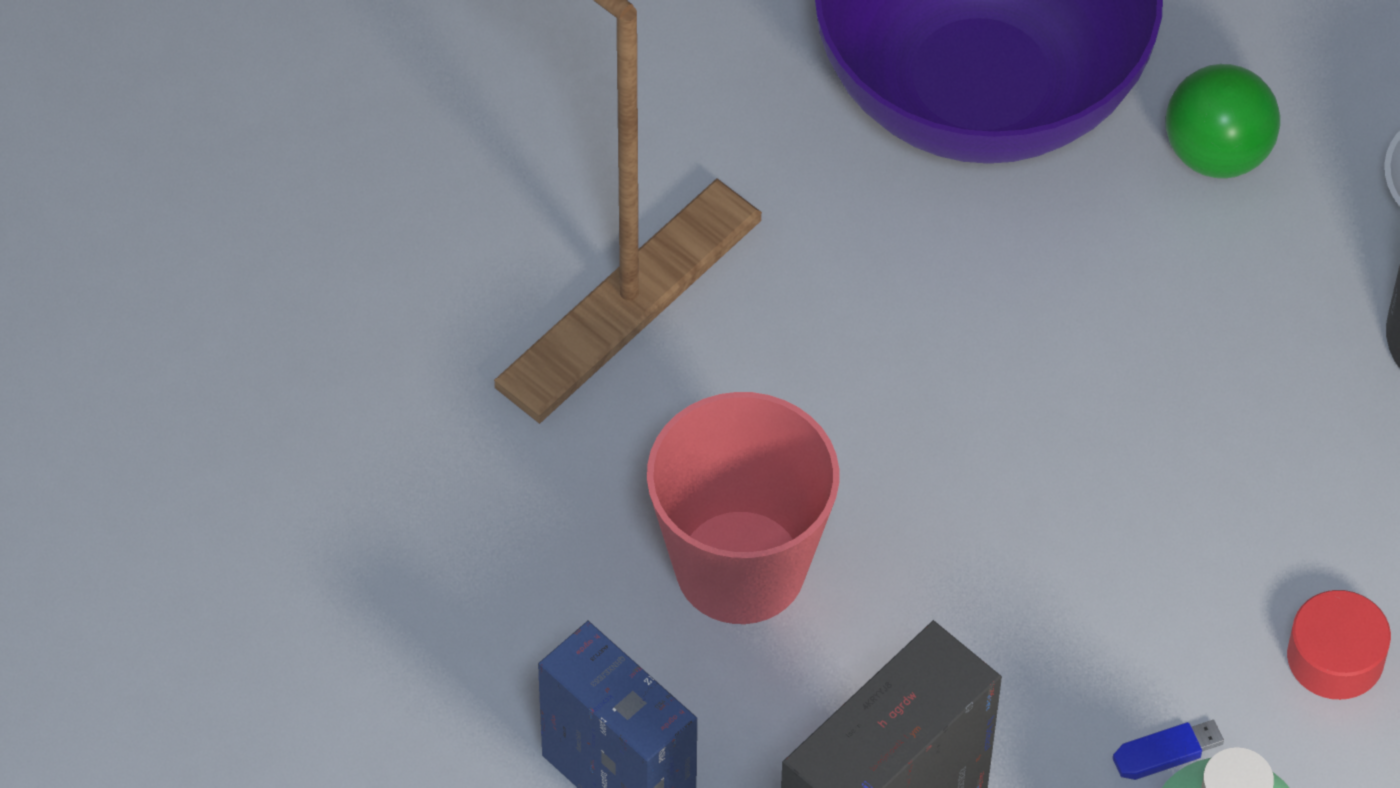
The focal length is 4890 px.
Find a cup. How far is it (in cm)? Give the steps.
Position in the image: (742, 501)
Edge pixels: (693, 605), (773, 396)
Span in pixels = √((773 − 693)² + (605 − 396)²) = 224 px
Actual span ≈ 10.7 cm
Depth = focal length × actual span / span in pixels = 4890 × 10.7 / 224 = 233.6 cm
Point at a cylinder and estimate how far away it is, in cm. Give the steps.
Position in the image: (1338, 644)
Edge pixels: (1325, 697), (1352, 592)
Span in pixels = √((1352 − 1325)² + (697 − 592)²) = 108 px
Actual span ≈ 5.1 cm
Depth = focal length × actual span / span in pixels = 4890 × 5.1 / 108 = 230.9 cm
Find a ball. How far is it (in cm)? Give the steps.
Position in the image: (1222, 121)
Edge pixels: (1166, 121), (1279, 121)
Span in pixels = 1279 − 1166 = 113 px
Actual span ≈ 5.5 cm
Depth = focal length × actual span / span in pixels = 4890 × 5.5 / 113 = 238.0 cm
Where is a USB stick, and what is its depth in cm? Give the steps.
Position in the image: (1166, 749)
Edge pixels: (1116, 766), (1219, 731)
Span in pixels = √((1219 − 1116)² + (766 − 731)²) = 109 px
Actual span ≈ 5.2 cm
Depth = focal length × actual span / span in pixels = 4890 × 5.2 / 109 = 233.3 cm
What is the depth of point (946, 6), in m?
2.49
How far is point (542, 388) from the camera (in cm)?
236.1
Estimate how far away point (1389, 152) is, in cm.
242.3
